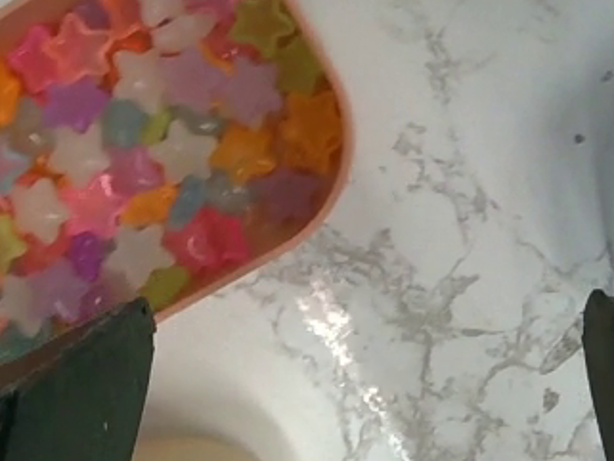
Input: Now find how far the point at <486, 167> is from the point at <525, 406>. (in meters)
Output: 0.086 m.
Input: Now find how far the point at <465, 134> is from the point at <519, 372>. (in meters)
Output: 0.086 m.
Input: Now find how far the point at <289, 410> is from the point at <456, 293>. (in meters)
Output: 0.073 m.
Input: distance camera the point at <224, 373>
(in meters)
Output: 0.274 m.
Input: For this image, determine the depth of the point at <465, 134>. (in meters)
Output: 0.252 m.
